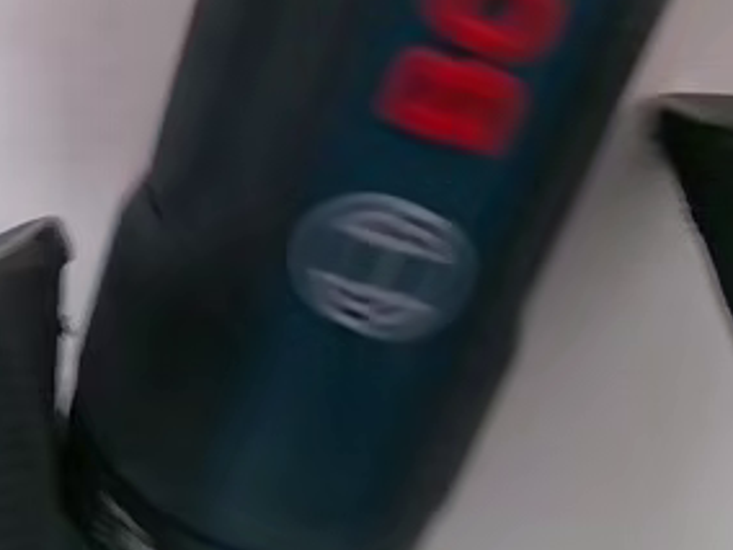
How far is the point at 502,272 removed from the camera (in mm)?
79

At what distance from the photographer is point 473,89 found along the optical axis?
69 mm

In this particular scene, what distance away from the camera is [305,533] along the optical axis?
0.089 m

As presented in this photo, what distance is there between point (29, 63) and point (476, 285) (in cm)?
5.2

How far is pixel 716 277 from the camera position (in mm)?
92

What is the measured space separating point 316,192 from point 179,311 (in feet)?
0.055

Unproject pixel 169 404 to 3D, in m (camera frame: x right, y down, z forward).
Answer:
(-0.016, 0.011, 0.085)

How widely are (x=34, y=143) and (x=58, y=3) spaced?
16 mm

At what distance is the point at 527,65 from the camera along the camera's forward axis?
0.069 metres

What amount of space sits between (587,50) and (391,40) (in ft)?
0.045

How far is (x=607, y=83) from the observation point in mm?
73

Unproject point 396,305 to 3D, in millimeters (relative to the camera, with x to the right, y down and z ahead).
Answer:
(2, 2, 78)

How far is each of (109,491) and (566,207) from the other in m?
0.046

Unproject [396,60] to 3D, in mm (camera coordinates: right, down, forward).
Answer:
(2, -15, 69)

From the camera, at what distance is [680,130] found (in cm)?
9.0

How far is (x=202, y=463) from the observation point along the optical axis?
8.6 centimetres

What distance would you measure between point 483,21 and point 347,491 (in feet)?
0.135

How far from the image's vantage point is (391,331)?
7.9 cm
